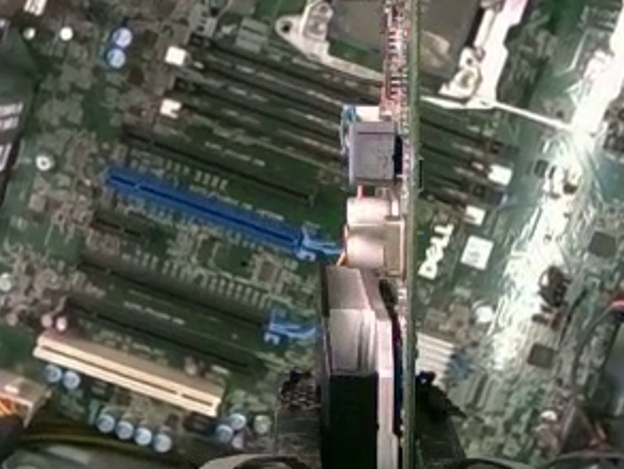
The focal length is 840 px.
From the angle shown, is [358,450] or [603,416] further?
[603,416]

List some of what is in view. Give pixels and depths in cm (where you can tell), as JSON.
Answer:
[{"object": "gpu", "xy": [390, 167]}, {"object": "CPU socket", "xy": [463, 26], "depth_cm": 36.1}]

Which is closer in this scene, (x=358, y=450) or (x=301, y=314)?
(x=358, y=450)

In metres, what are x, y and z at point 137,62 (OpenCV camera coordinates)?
(-0.077, -0.076, 0.367)

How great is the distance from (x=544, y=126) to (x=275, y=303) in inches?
5.70

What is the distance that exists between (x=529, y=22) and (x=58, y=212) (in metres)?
0.227

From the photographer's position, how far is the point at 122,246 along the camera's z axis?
0.383m

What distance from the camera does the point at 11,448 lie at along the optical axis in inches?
13.97

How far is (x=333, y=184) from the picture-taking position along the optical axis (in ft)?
1.229

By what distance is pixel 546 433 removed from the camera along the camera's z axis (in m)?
0.400

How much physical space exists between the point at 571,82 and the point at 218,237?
0.568 feet

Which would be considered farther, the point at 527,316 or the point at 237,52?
the point at 527,316

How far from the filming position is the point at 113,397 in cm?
39.5

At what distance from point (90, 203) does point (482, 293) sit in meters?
0.182

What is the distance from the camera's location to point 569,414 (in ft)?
1.304

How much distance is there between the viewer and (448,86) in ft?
1.201

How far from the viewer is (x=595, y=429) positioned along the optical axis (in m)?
0.398

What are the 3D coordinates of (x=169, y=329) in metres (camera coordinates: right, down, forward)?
(-0.065, 0.042, 0.388)
